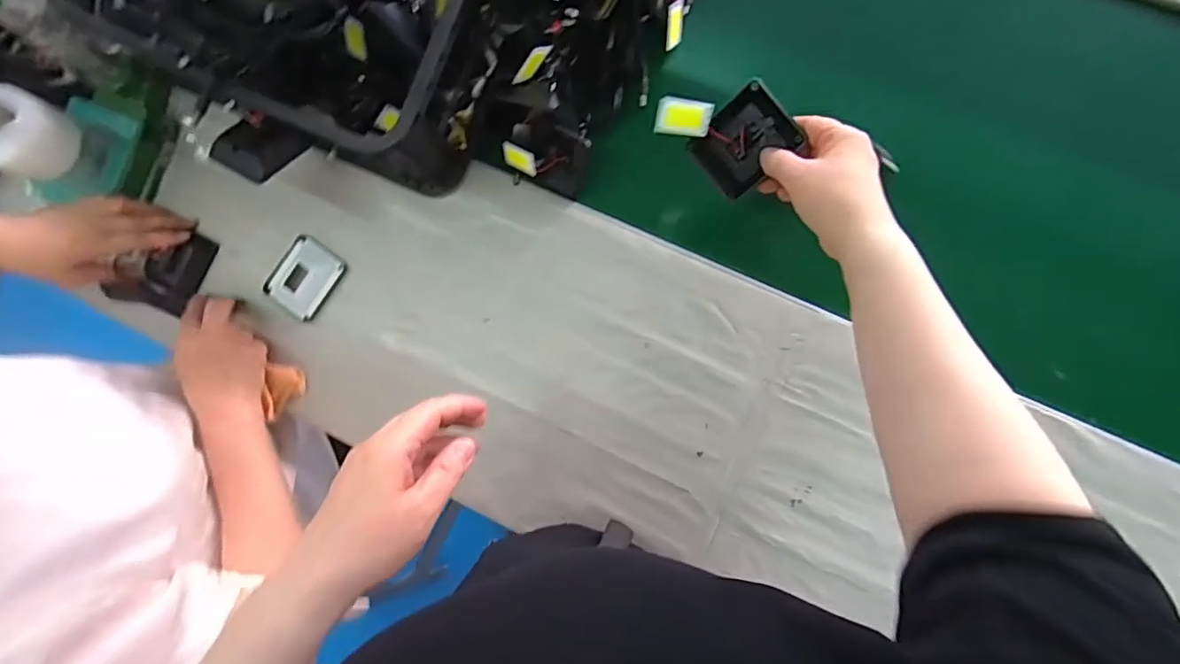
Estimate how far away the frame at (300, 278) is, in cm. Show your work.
Opposite edges: (326, 247), (282, 308)
True size ≈ 8.3 cm
Apparent size = √((326 − 282)² + (308 − 247)²) = 75 px
Focal length ≈ 550 px
Distance from the camera = focal length × true size ÷ apparent size = 550 × 8.3 ÷ 75 = 60.9 cm
